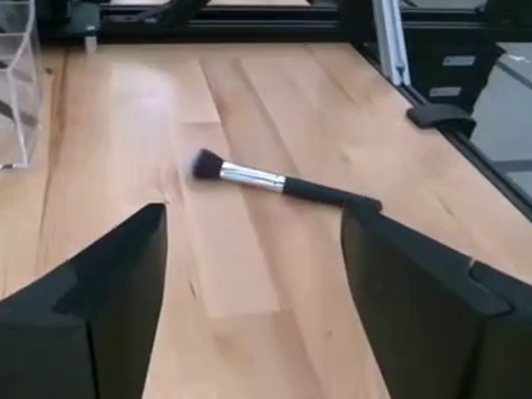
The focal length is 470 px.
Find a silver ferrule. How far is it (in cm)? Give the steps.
Pixel: (233, 172)
Endpoints: (222, 170), (283, 184)
Span in the image = √((283 - 222)² + (184 - 170)²) = 63 px
True span ≈ 4.5 cm
Distance = focal length × true span / span in the image = 470 × 4.5 / 63 = 33.6 cm
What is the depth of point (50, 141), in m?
0.366
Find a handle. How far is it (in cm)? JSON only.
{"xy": [302, 190], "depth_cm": 33.2}
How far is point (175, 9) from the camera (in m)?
0.523
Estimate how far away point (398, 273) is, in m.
0.079
